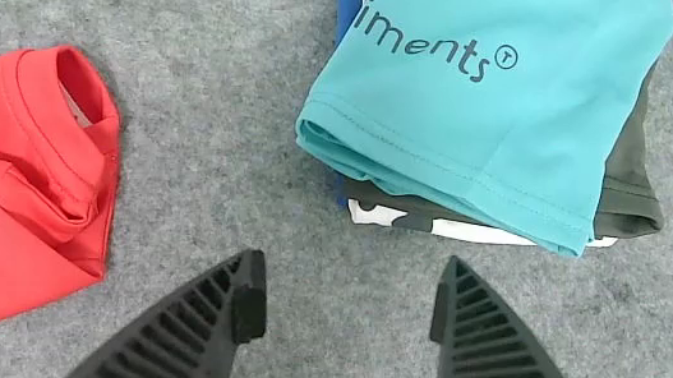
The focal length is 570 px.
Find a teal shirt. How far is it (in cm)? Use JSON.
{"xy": [478, 90], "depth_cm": 27.0}
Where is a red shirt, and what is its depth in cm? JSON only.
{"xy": [1, 144], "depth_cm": 26.2}
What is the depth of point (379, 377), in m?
0.290
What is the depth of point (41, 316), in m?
0.268
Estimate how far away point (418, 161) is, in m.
0.255
